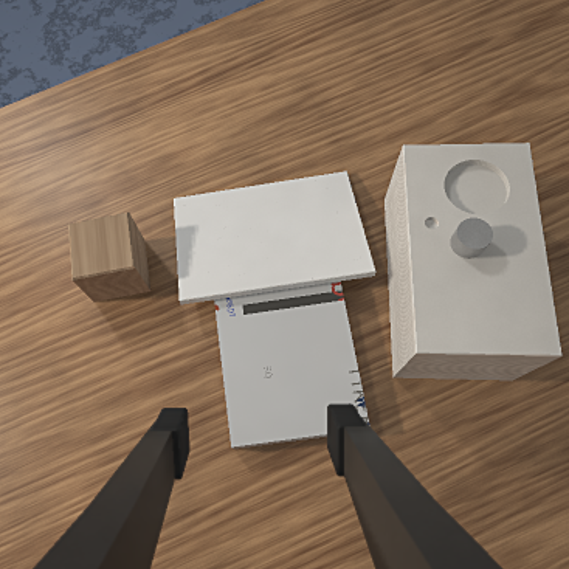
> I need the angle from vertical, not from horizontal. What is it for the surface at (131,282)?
roughly 0°
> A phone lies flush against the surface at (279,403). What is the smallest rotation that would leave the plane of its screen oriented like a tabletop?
roughly 0°
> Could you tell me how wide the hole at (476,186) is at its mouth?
roughly 0.034 m
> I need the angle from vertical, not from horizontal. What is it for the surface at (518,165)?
roughly 90°
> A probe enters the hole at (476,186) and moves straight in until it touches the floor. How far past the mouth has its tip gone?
roughly 0.004 m
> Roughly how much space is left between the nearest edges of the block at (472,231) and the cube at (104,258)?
roughly 0.154 m
